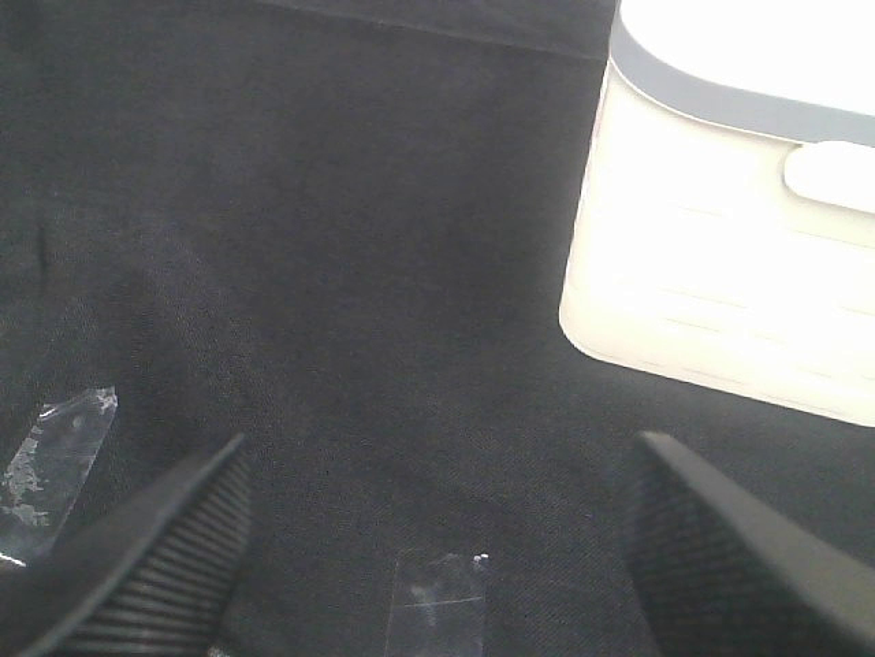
The white bin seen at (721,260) is located 10 inches from the end effector's fingertips.
